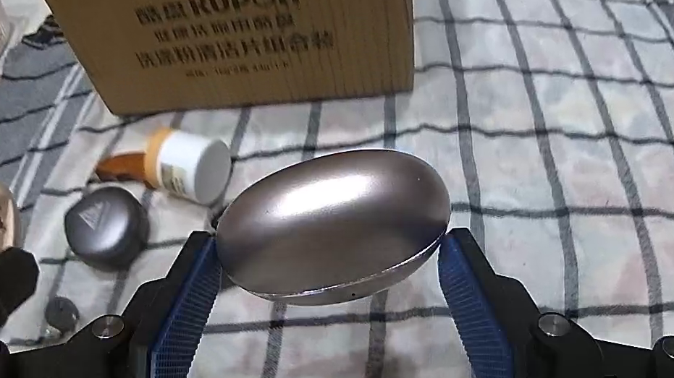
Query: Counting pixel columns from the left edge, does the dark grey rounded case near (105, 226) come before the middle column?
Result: yes
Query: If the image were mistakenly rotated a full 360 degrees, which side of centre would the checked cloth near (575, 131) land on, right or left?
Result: right
